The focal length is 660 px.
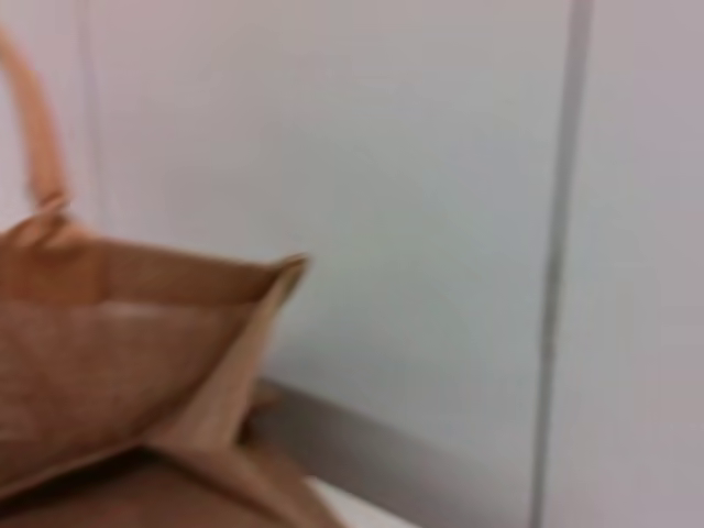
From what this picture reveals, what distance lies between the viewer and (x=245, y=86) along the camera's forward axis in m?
0.42

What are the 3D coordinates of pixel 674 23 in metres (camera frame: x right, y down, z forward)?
(0.116, -0.089, 0.248)

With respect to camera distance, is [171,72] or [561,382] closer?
[561,382]

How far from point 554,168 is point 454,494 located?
0.20 meters

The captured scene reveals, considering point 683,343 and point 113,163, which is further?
point 113,163

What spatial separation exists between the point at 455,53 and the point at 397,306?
0.458ft

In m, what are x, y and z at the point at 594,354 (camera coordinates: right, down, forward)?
(0.106, 0.040, 0.303)

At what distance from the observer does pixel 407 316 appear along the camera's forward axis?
373 mm

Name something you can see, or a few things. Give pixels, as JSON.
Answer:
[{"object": "bag", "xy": [166, 364]}]

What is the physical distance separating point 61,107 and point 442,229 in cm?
40.2

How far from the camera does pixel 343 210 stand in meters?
0.39

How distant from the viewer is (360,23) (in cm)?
34.8

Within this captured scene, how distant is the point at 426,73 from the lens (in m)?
0.33

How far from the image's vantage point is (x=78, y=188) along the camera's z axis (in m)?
0.60

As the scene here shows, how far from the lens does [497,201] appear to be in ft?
1.04

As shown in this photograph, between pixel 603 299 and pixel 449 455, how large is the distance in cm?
13.7

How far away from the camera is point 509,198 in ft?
1.02

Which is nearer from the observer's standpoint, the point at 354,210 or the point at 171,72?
the point at 354,210
